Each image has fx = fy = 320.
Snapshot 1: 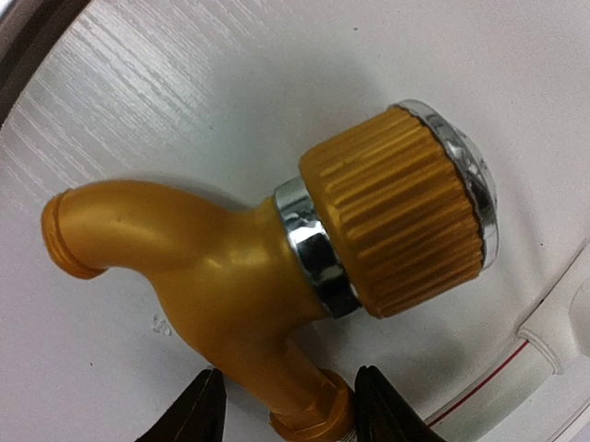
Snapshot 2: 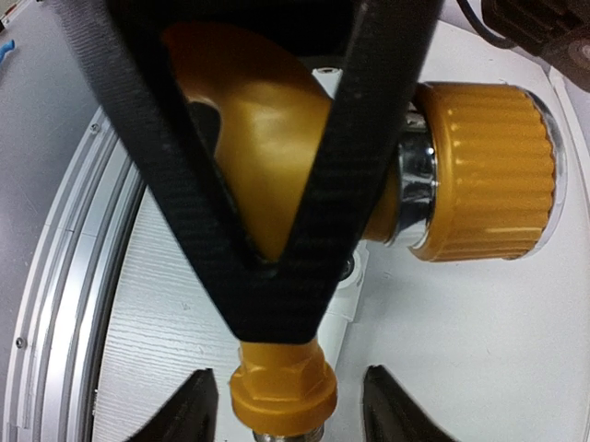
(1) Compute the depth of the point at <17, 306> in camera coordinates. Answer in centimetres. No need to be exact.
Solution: 22 cm
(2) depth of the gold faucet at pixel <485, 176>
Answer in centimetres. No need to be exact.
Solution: 5 cm
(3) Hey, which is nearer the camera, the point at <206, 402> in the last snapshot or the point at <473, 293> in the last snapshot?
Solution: the point at <206, 402> in the last snapshot
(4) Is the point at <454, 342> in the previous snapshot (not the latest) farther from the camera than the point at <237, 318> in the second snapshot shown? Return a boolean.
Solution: true
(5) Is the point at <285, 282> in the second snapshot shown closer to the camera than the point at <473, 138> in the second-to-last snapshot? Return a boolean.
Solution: true
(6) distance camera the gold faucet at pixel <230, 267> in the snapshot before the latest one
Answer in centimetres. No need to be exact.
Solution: 6 cm
